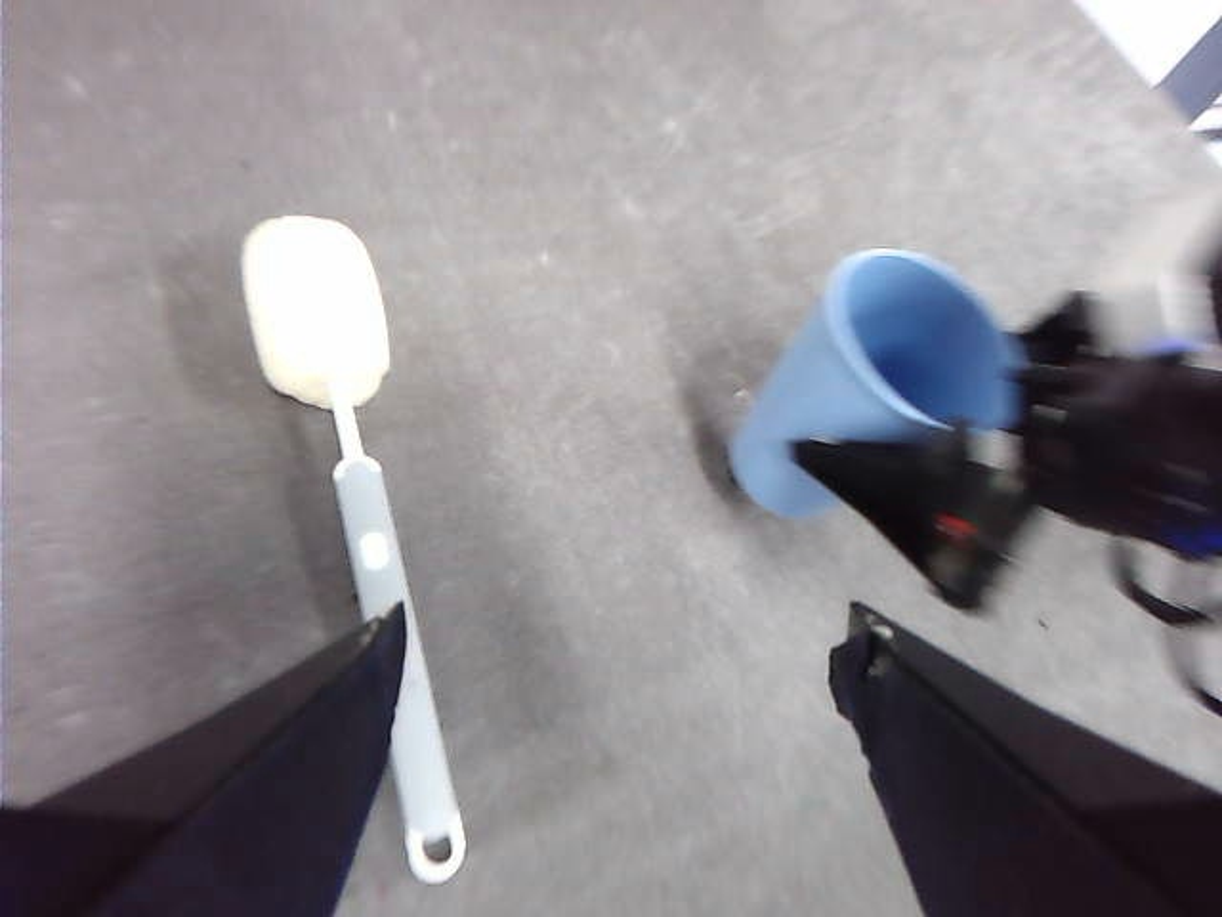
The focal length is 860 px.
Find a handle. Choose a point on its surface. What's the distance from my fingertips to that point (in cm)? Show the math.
Where the fingertips would meet: pixel (624, 635), depth ≈ 13.3 cm
Handle: pixel (434, 839), depth ≈ 31.8 cm
Ahead = object depth − fingertip depth = 31.8 − 13.3 = 18.5 cm
Right of the fingertips ≈ -7.0 cm
Down from the fingertips ≈ 11.2 cm
Straight-line distance = √(ahead² + right² + down²) = √(18.5² + (-7.0)² + 11.2²) = 22.7 cm
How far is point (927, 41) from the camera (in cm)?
74.3
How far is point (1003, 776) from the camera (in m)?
0.088
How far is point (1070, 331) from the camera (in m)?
0.332
